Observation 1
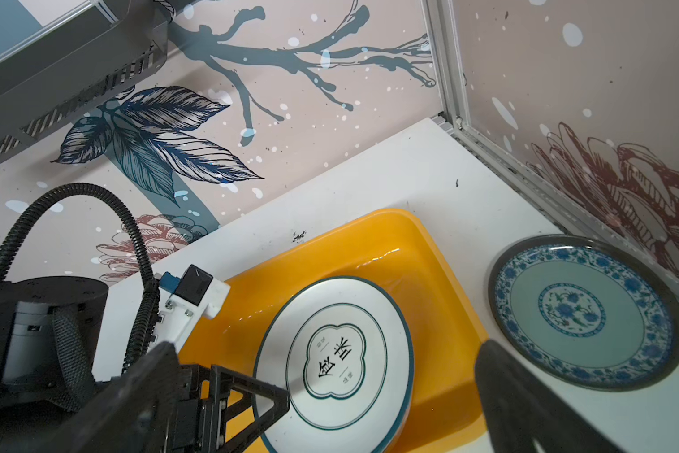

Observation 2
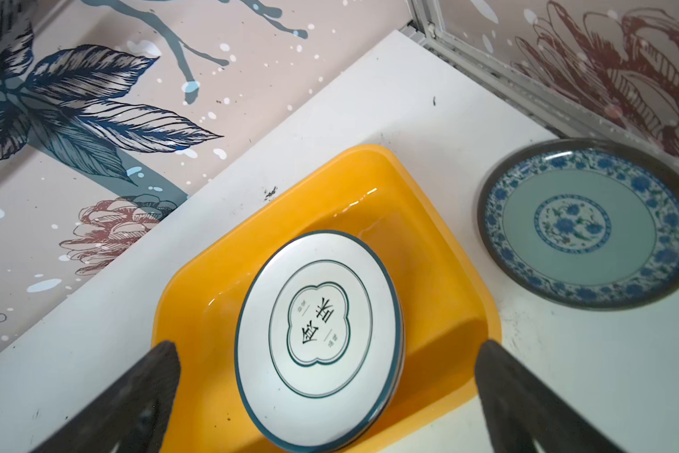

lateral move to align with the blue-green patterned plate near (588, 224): right by 9.0 inches
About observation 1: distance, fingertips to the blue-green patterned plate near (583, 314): 13.4 inches
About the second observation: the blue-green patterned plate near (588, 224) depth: 10.4 inches
